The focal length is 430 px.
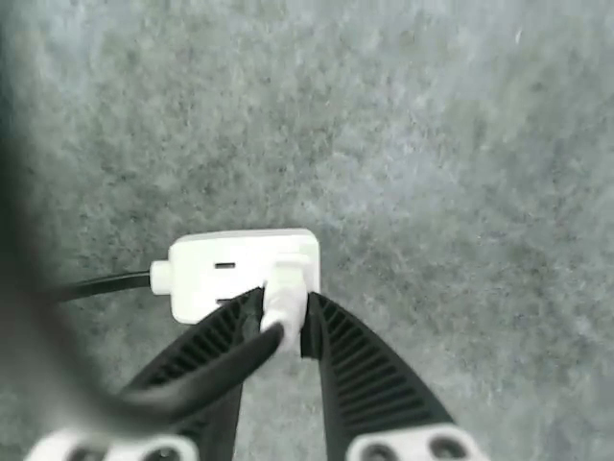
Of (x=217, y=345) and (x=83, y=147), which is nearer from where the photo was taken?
(x=217, y=345)

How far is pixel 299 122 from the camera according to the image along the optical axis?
15.1 cm

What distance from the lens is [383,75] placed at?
5.88 inches

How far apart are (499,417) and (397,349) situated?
50 mm

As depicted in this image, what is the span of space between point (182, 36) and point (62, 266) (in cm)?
9.1

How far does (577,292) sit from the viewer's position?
164 mm

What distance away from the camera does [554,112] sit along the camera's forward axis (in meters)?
0.154

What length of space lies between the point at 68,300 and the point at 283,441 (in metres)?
0.097

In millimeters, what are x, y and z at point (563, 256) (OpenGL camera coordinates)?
(92, -10, -162)

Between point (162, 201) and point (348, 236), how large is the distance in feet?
0.222

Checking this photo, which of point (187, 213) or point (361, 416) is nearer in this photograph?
point (361, 416)

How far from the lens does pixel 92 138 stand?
0.149m

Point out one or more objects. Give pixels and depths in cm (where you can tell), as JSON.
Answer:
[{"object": "black cord", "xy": [96, 285]}, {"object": "white two-prong plug", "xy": [286, 291]}, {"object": "white outlet block", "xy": [225, 273], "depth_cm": 13.8}]

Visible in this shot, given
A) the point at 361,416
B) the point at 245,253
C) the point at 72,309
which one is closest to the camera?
the point at 361,416

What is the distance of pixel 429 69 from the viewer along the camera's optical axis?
150 millimetres

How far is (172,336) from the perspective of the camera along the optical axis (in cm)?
16.2

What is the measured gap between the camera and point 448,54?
14.9 centimetres

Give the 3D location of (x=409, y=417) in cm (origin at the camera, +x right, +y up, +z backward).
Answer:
(1.8, -3.5, -8.3)
